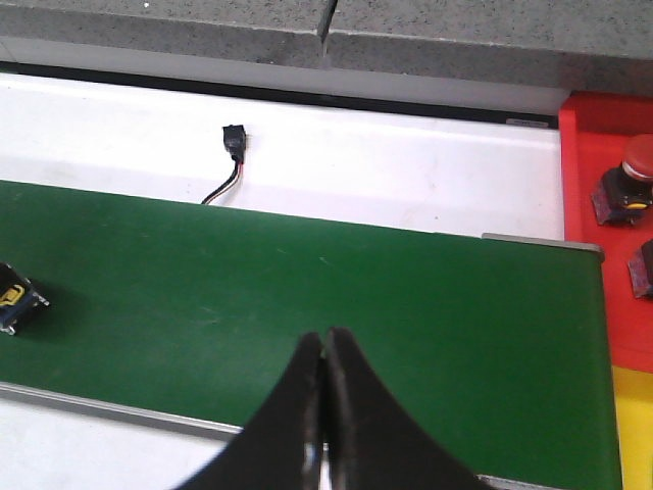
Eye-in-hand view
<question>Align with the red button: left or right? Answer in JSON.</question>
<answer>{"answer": "right"}</answer>
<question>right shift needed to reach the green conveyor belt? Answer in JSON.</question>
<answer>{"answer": false}</answer>
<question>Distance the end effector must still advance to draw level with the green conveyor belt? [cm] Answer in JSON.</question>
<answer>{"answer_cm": 19.8}</answer>
